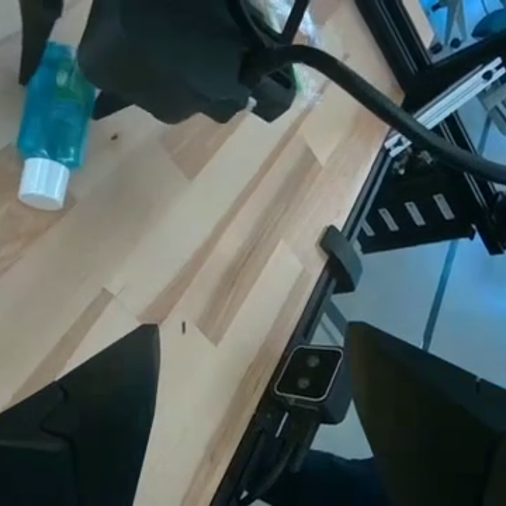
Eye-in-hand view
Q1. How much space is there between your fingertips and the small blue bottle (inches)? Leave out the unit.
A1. 7.2

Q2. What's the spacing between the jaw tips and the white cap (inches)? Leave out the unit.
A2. 6.5

